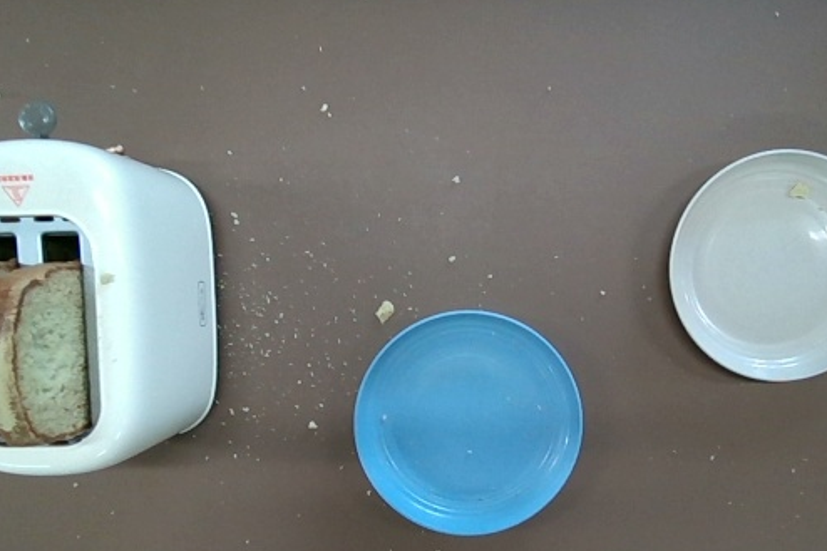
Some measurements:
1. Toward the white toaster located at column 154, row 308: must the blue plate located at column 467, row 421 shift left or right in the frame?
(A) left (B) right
(A) left
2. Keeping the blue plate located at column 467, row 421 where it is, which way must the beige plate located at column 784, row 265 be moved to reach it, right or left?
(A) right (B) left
(B) left
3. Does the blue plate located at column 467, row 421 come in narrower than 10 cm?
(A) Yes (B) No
(B) No
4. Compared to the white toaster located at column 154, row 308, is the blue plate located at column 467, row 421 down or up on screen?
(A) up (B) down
(B) down
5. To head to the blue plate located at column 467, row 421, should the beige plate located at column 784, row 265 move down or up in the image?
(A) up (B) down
(B) down
